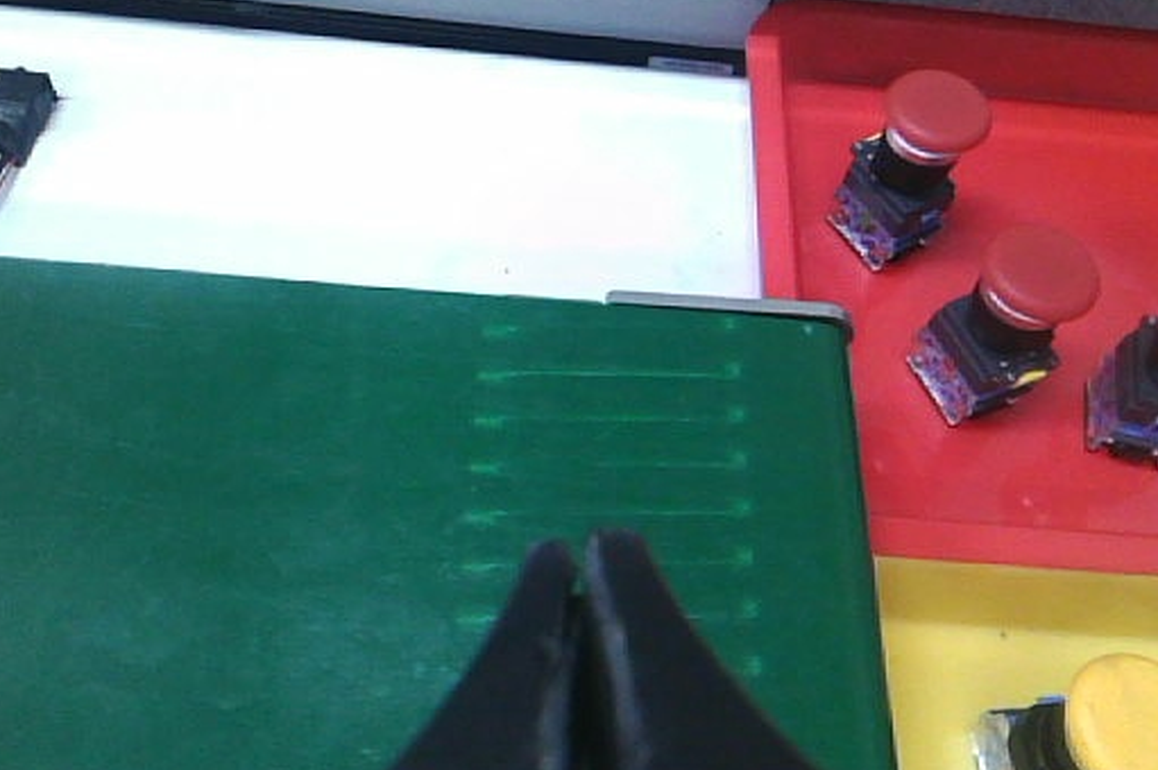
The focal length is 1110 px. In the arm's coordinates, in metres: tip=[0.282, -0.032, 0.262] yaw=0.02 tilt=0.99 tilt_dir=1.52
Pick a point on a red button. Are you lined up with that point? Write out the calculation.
Red button: at (939, 114)
Spot straight below the gripper: below the image
Gap right in the image ≈ 0.139 m
Gap up in the image ≈ 0.246 m
Image right, in the arm's axes = (cos(yaw), sin(yaw)) = (cos(0.02), sin(0.02)) = (1.000, 0.020)
Image up, in the arm's axes = (-sin(yaw), cos(yaw)) = (-0.020, 1.000)
Move = gap right × image right + gap up × image up = 0.139 × (1.000, 0.020) + 0.246 × (-0.020, 1.000) = (0.134, 0.249) m
Goal = tip + move = (0.282, -0.032) + (0.134, 0.249) = (0.416, 0.217) m
Distance to move = √(0.134² + 0.249²) = 0.283 m
Lined up (within 0.02 m)? 0.283 ≥ 0.02, so no
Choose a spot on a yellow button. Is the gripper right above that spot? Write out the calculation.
Yellow button: at (1141, 741)
Spot straight below the gripper: below the image
Gap right in the image ≈ 0.151 m
Gap up in the image ≈ 0.036 m
Image right, in the arm's axes = (cos(yaw), sin(yaw)) = (cos(0.02), sin(0.02)) = (1.000, 0.020)
Image up, in the arm's axes = (-sin(yaw), cos(yaw)) = (-0.020, 1.000)
Move = gap right × image right + gap up × image up = 0.151 × (1.000, 0.020) + 0.036 × (-0.020, 1.000) = (0.150, 0.039) m
Goal = tip + move = (0.282, -0.032) + (0.150, 0.039) = (0.432, 0.007) m
Distance to move = √(0.150² + 0.039²) = 0.155 m
Lined up (within 0.02 m)? 0.155 ≥ 0.02, so no
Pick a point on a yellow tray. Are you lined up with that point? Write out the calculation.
Yellow tray: at (980, 639)
Spot straight below the gripper: below the image
Gap right in the image ≈ 0.149 m
Gap up in the image ≈ 0.089 m
Image right, in the arm's axes = (cos(yaw), sin(yaw)) = (cos(0.02), sin(0.02)) = (1.000, 0.020)
Image up, in the arm's axes = (-sin(yaw), cos(yaw)) = (-0.020, 1.000)
Move = gap right × image right + gap up × image up = 0.149 × (1.000, 0.020) + 0.089 × (-0.020, 1.000) = (0.147, 0.092) m
Goal = tip + move = (0.282, -0.032) + (0.147, 0.092) = (0.429, 0.060) m
Distance to move = √(0.147² + 0.092²) = 0.173 m
Lined up (within 0.02 m)? 0.173 ≥ 0.02, so no
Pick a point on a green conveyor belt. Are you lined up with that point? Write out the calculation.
Green conveyor belt: at (196, 528)
Spot straight below the gripper: below the image
Gap right in the image ≈ -0.091 m
Gap up in the image ≈ 0.090 m
Image right, in the arm's axes = (cos(yaw), sin(yaw)) = (cos(0.02), sin(0.02)) = (1.000, 0.020)
Image up, in the arm's axes = (-sin(yaw), cos(yaw)) = (-0.020, 1.000)
Move = gap right × image right + gap up × image up = -0.091 × (1.000, 0.020) + 0.090 × (-0.020, 1.000) = (-0.093, 0.088) m
Goal = tip + move = (0.282, -0.032) + (-0.093, 0.088) = (0.189, 0.056) m
Distance to move = √((-0.093)² + 0.088²) = 0.128 m
Lined up (within 0.02 m)? 0.128 ≥ 0.02, so no
